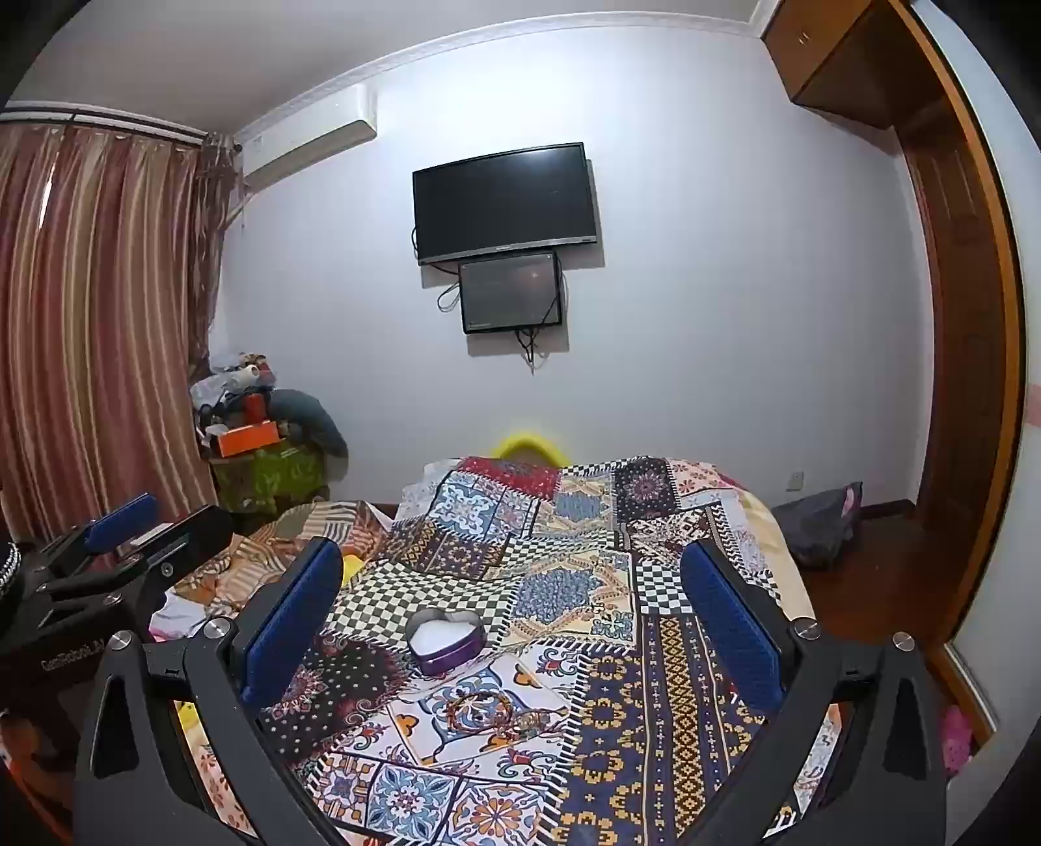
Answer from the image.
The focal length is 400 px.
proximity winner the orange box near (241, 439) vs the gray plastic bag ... the gray plastic bag
